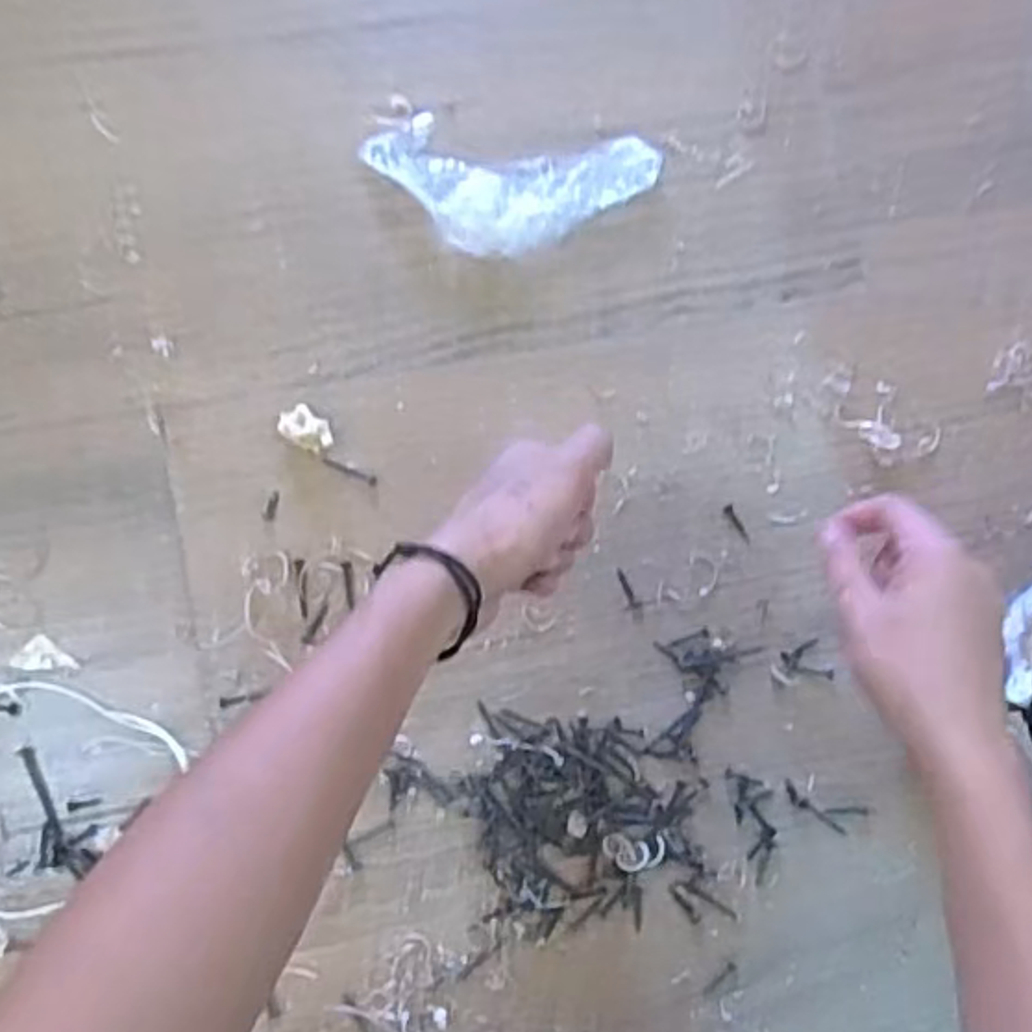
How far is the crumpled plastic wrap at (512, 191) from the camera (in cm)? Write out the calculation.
Endpoints: (359, 151), (658, 183)
True size ≈ 16.4 cm
Size in the image = √((658 − 359)² + (183 − 151)²) = 301 px
Focal length ≈ 1040 px
Depth = focal length × true size / size in the image = 1040 × 16.4 / 301 = 56.7 cm
